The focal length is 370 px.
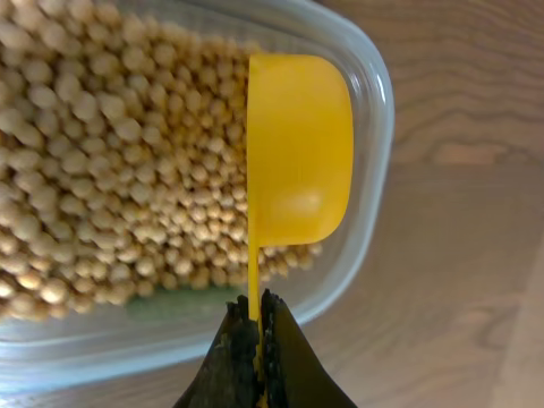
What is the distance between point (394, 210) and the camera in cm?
29.0

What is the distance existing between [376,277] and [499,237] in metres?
0.197

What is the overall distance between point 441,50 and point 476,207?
16.6 centimetres

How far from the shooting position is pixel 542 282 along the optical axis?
50.7 centimetres

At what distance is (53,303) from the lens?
0.107 m

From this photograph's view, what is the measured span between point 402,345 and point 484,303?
0.145 m

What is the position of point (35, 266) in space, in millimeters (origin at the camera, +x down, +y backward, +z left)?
(18, -102, 69)

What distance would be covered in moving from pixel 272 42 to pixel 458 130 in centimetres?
23.4

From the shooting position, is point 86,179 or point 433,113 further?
point 433,113

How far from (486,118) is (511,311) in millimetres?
290

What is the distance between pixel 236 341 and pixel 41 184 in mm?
72

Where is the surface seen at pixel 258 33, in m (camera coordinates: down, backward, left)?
(-0.061, -0.131, 0.005)

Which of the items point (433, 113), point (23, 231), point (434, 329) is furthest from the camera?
point (434, 329)

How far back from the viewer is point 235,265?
0.494ft

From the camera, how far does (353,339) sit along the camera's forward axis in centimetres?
30.6

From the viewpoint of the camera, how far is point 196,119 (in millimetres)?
128

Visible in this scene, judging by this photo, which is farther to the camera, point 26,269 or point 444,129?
point 444,129

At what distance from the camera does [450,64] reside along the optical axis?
0.919 feet

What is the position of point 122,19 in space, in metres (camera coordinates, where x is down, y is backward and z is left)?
(-0.053, -0.103, 0.043)

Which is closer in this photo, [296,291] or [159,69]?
[159,69]

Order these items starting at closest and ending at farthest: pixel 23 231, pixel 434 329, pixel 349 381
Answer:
pixel 23 231
pixel 349 381
pixel 434 329

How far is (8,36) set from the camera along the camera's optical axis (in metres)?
0.085

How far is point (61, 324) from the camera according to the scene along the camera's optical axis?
0.108 metres
